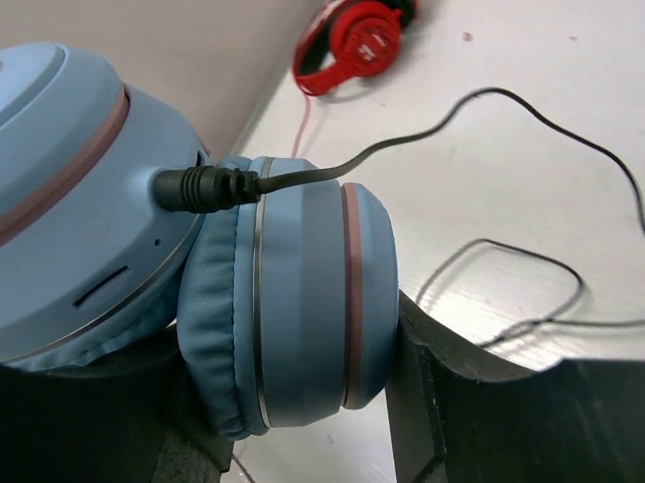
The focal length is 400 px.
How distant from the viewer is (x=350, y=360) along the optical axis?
96mm

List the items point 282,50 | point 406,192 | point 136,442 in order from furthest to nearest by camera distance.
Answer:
point 282,50 → point 406,192 → point 136,442

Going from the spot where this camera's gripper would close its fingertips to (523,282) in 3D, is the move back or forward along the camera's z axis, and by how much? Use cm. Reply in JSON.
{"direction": "forward", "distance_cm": 15.8}

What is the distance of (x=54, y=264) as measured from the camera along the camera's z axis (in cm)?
7.2

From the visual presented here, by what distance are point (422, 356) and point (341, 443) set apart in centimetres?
31.0

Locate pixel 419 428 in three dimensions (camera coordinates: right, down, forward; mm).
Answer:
(17, 36, 75)

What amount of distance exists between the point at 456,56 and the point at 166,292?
452mm

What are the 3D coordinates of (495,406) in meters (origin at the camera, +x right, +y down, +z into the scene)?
(0.019, 0.020, 0.046)

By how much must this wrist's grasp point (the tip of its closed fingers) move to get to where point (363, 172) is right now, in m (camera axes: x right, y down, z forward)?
(0.043, -0.096, 0.312)

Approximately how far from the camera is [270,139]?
2.014 ft

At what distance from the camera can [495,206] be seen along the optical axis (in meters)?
0.345

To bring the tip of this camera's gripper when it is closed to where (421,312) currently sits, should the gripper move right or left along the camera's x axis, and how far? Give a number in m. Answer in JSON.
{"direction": "right", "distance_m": 0.031}

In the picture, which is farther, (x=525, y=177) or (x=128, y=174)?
(x=525, y=177)

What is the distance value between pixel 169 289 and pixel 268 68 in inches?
28.71

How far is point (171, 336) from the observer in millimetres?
92

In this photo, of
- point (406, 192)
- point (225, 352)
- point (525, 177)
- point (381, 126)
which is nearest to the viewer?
point (225, 352)

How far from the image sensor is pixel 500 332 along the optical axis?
0.302 m

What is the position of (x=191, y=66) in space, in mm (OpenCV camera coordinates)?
(-231, -285, 650)

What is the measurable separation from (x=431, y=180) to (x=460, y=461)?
36.0 centimetres

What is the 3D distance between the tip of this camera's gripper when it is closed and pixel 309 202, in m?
0.055

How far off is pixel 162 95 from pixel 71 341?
0.648 metres

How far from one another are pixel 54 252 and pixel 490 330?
11.86 inches

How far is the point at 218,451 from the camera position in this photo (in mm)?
101

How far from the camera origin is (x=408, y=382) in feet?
0.285

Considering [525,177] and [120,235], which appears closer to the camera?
[120,235]

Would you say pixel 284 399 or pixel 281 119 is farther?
pixel 281 119

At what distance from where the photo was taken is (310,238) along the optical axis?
0.096 metres
